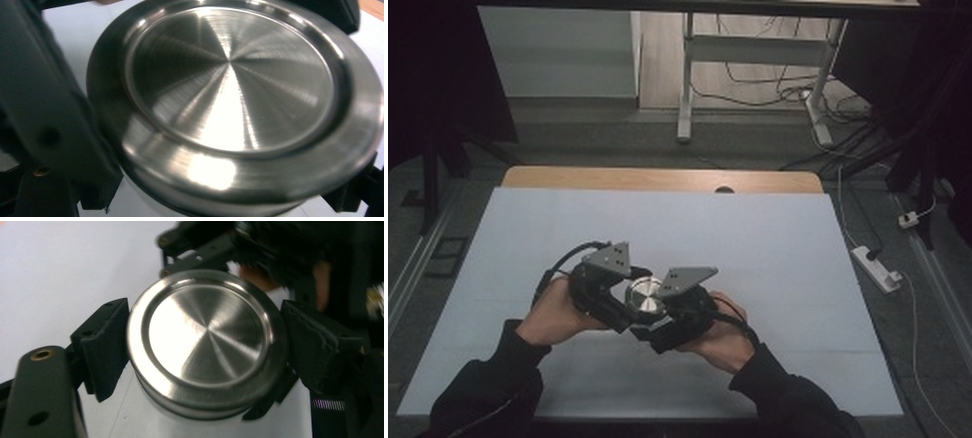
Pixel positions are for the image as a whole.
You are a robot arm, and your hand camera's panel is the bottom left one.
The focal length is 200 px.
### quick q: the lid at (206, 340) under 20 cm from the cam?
yes

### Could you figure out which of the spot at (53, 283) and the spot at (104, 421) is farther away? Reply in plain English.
The spot at (53, 283) is the more distant one.

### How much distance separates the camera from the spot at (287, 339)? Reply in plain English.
It's roughly 8.8 cm from the lens.

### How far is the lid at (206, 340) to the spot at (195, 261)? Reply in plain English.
Around 6.6 cm, point to point.

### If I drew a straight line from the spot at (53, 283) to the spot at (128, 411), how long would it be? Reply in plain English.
About 21.0 cm apart.

